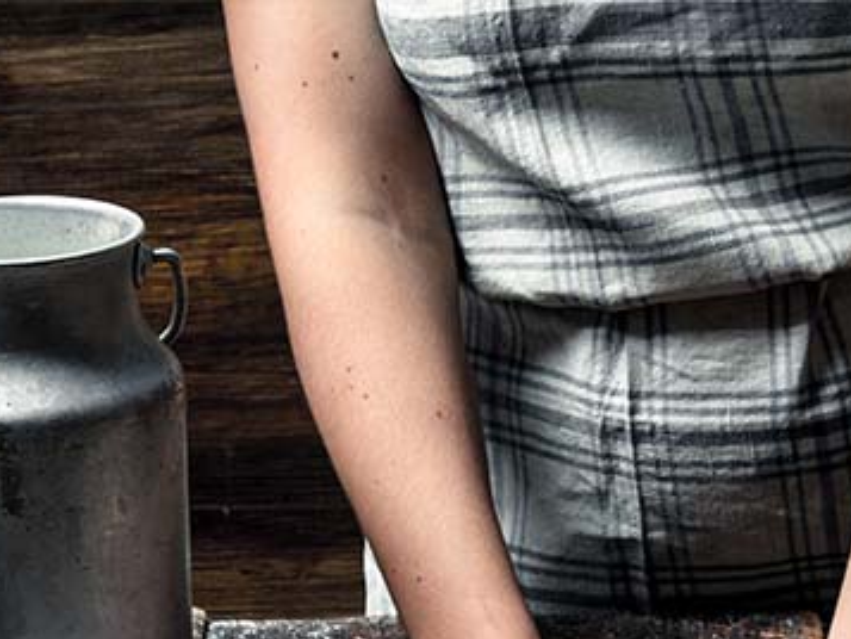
As for the spot at <613, 537> and the milk can handle, the farther away is the spot at <613, 537>.
The distance between the lens and the spot at <680, 225> is 1.52 m.
The camera sees the spot at <506, 39> at a depth of 1.52 m.
Measured from the camera, the spot at <644, 10> is 1.50 m away.
